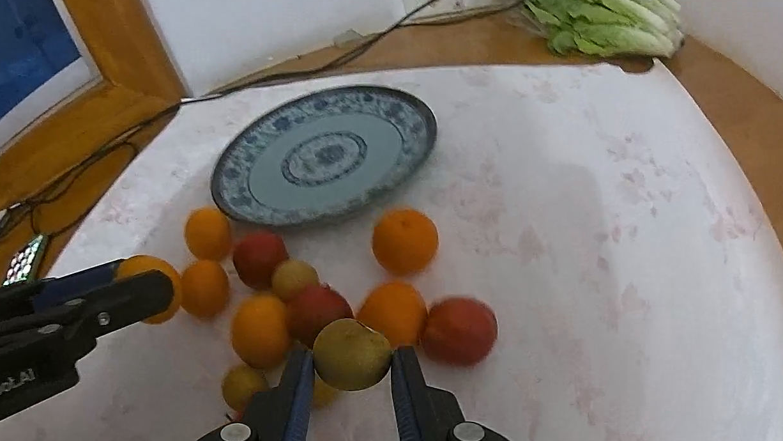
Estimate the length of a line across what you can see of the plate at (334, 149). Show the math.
True size ≈ 17.3 cm
Opposite edges: (212, 195), (434, 116)
Size in the image = √((434 − 212)² + (195 − 116)²) = 236 px
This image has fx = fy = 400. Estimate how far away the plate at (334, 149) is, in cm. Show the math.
Depth = focal length × true size ÷ size in the image = 400 × 17.3 ÷ 236 = 29.3 cm
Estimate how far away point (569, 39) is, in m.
0.35
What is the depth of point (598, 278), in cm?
18.0
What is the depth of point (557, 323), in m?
0.17
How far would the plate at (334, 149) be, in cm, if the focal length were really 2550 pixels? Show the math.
Depth = focal length × true size ÷ size in the image = 2550 × 17.3 ÷ 236 = 186.9 cm
